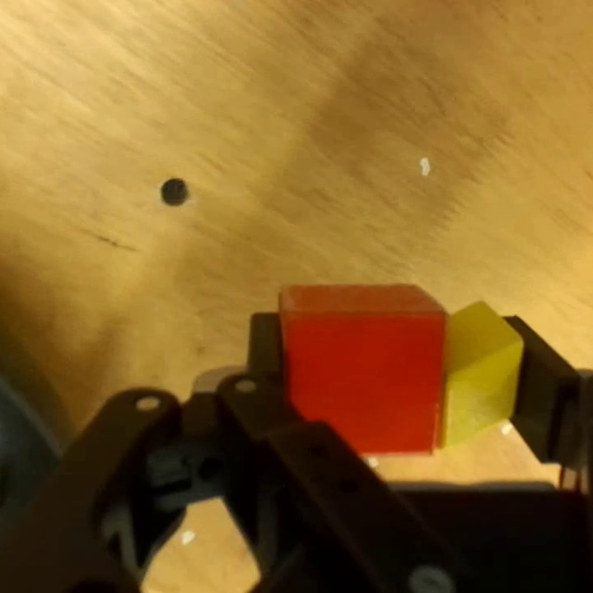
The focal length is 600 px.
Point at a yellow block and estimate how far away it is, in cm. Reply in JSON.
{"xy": [483, 348], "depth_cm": 14.7}
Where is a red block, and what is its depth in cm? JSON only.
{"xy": [361, 330], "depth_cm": 13.9}
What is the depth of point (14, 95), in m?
0.181
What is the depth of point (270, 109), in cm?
19.6
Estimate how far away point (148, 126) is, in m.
0.191
